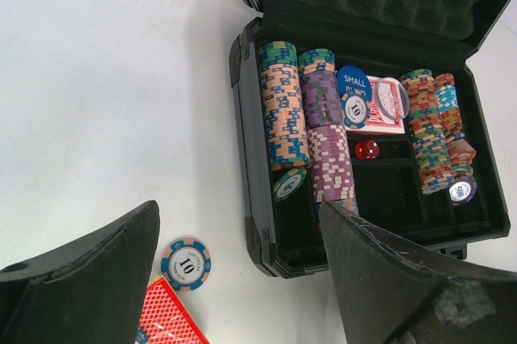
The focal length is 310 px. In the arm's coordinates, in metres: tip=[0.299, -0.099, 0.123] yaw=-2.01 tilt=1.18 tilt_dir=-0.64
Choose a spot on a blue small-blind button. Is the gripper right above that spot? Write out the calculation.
Blue small-blind button: at (354, 81)
Where the gripper would land: (178, 225)
Offset right in the image ≈ 0.170 m
Offset up in the image ≈ 0.151 m
Image right, in the arm's axes = (cos(yaw), sin(yaw)) = (cos(-2.01), sin(-2.01)) = (-0.425, -0.905)
Image up, in the arm's axes = (-sin(yaw), cos(yaw)) = (0.905, -0.425)
Move = offset right × image right + offset up × image up = 0.170 × (-0.425, -0.905) + 0.151 × (0.905, -0.425) = (0.064, -0.218) m
Goal = tip + move = (0.299, -0.099) + (0.064, -0.218) = (0.363, -0.317) m
Length of the move = √(0.064² + (-0.218)²) = 0.227 m
Lined up (within 0.02 m)? 0.227 ≥ 0.02, so no
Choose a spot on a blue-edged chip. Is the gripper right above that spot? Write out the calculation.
Blue-edged chip: at (185, 263)
Where the gripper would land: (178, 225)
Offset right in the image ≈ 0.007 m
Offset up in the image ≈ -0.030 m
Image right, in the arm's axes = (cos(yaw), sin(yaw)) = (cos(-2.01), sin(-2.01)) = (-0.425, -0.905)
Image up, in the arm's axes = (-sin(yaw), cos(yaw)) = (0.905, -0.425)
Move = offset right × image right + offset up × image up = 0.007 × (-0.425, -0.905) + (-0.030) × (0.905, -0.425) = (-0.030, 0.006) m
Goal = tip + move = (0.299, -0.099) + (-0.030, 0.006) = (0.269, -0.093) m
Length of the move = √((-0.030)² + 0.006²) = 0.031 m
Lined up (within 0.02 m)? 0.031 ≥ 0.02, so no
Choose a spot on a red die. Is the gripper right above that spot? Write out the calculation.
Red die: at (367, 148)
Where the gripper would land: (178, 225)
Offset right in the image ≈ 0.187 m
Offset up in the image ≈ 0.082 m
Image right, in the arm's axes = (cos(yaw), sin(yaw)) = (cos(-2.01), sin(-2.01)) = (-0.425, -0.905)
Image up, in the arm's axes = (-sin(yaw), cos(yaw)) = (0.905, -0.425)
Move = offset right × image right + offset up × image up = 0.187 × (-0.425, -0.905) + 0.082 × (0.905, -0.425) = (-0.005, -0.204) m
Goal = tip + move = (0.299, -0.099) + (-0.005, -0.204) = (0.294, -0.303) m
Length of the move = √((-0.005)² + (-0.204)²) = 0.204 m
Lined up (within 0.02 m)? 0.204 ≥ 0.02, so no
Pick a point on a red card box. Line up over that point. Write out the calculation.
Red card box: at (382, 123)
Where the gripper would land: (178, 225)
Offset right in the image ≈ 0.211 m
Offset up in the image ≈ 0.112 m
Image right, in the arm's axes = (cos(yaw), sin(yaw)) = (cos(-2.01), sin(-2.01)) = (-0.425, -0.905)
Image up, in the arm's axes = (-sin(yaw), cos(yaw)) = (0.905, -0.425)
Move = offset right × image right + offset up × image up = 0.211 × (-0.425, -0.905) + 0.112 × (0.905, -0.425) = (0.012, -0.239) m
Goal = tip + move = (0.299, -0.099) + (0.012, -0.239) = (0.311, -0.338) m
Length of the move = √(0.012² + (-0.239)²) = 0.239 m
Lined up before moving (within 0.02 m)? 0.239 ≥ 0.02, so no
